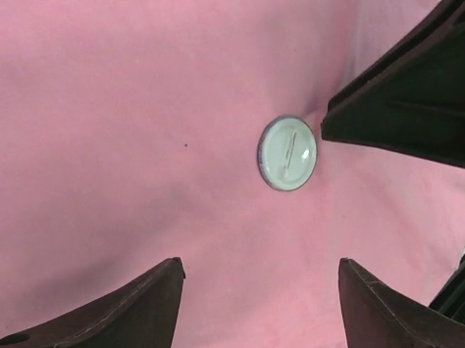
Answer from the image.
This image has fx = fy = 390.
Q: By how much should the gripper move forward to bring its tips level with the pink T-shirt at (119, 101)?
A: 0.060 m ahead.
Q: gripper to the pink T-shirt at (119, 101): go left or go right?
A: Left for the pink T-shirt at (119, 101).
